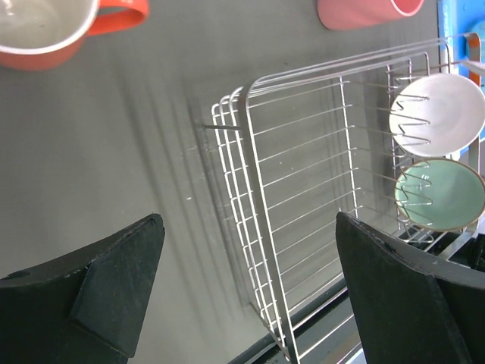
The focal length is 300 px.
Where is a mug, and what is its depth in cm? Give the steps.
Pixel: (339, 14)
Opposite edges: (319, 15), (412, 15)
Span in the image = 412 - 319 = 93 px
True span ≈ 10.9 cm
Distance = focal length · true span / span in the image = 300 · 10.9 / 93 = 35.2 cm
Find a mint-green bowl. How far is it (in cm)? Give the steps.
Pixel: (438, 192)
Opposite edges: (439, 158), (439, 230)
Span in the image = 230 - 158 = 72 px
True span ≈ 11.3 cm
Distance = focal length · true span / span in the image = 300 · 11.3 / 72 = 47.1 cm
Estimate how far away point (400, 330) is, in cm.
8.4
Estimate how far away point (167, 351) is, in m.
0.324
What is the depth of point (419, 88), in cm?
41.4
